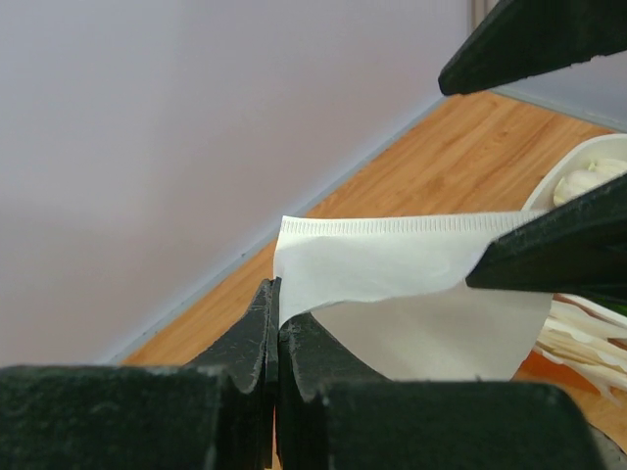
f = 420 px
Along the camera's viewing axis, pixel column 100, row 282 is 64.1 cm out.
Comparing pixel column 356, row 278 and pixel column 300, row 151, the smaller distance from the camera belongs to pixel column 356, row 278.
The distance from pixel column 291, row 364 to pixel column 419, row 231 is 9.0 cm.
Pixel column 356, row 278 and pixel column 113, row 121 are 51.1 cm apart.
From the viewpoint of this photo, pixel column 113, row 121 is 54.0 cm away.
